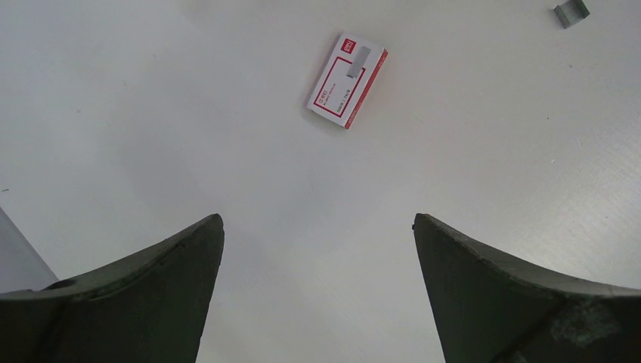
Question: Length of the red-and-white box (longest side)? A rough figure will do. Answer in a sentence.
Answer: It measures roughly 68 mm.

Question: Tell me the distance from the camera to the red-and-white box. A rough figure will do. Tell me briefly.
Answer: Roughly 259 mm from the viewpoint.

